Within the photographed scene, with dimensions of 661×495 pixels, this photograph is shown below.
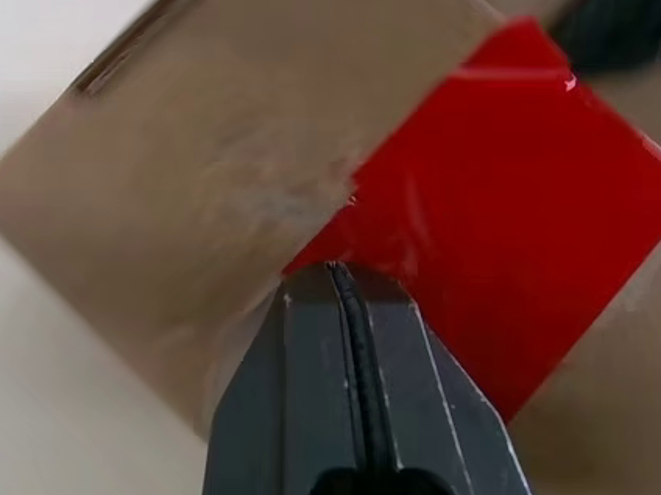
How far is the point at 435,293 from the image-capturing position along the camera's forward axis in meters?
0.10

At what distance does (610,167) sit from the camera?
0.347 ft

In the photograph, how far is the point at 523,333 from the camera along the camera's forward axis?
10.2 cm

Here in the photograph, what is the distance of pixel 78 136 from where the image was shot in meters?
0.10

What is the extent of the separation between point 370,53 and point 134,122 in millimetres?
44

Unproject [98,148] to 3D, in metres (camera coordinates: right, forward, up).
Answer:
(-0.040, 0.104, 0.017)

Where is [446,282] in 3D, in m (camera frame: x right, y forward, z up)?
(0.019, 0.103, -0.006)

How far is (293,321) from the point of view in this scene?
0.07 meters

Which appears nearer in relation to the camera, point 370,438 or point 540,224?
point 370,438

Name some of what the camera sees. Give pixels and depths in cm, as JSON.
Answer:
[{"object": "red tape", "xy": [527, 238], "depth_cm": 10.3}]

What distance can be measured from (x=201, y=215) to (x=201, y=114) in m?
0.02

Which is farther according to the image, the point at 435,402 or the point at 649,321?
the point at 649,321

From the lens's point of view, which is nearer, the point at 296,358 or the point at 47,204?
the point at 296,358

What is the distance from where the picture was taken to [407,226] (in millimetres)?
106

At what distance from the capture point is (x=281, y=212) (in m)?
0.11

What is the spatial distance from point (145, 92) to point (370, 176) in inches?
1.67

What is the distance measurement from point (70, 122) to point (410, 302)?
2.68 inches

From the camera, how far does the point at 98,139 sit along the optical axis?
0.10 metres
